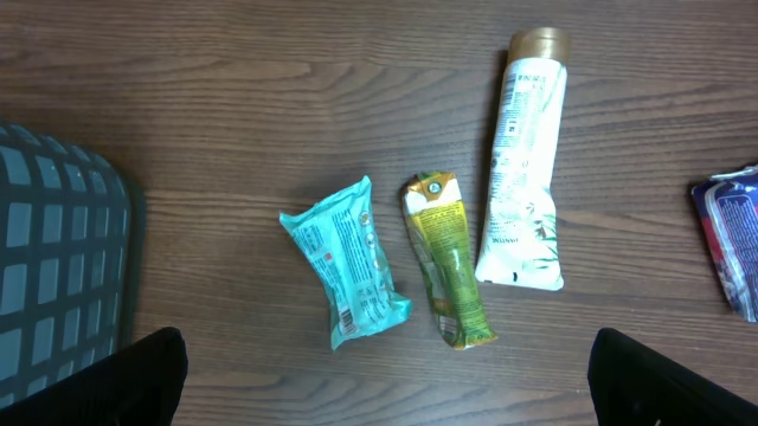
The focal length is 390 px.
The barcode label at pixel (346, 315) is positioned to the gripper's left.
Judging by eye, the barcode label at pixel (346, 315) is 31.8 centimeters from the camera.
The depth of the purple packet is 31.0 centimeters.
The approach-axis offset between the TCP and the pale green plastic wipes pack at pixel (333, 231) is 20.7 centimeters.
For alignment with the purple packet, the direction of travel is right.
To center on the pale green plastic wipes pack, the arm must translate left.
